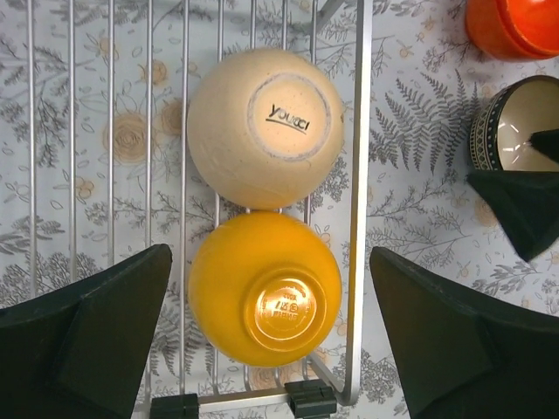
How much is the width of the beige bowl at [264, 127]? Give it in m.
0.097 meters

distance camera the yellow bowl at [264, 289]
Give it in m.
0.196 meters

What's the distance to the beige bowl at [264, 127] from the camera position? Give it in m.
0.187 meters

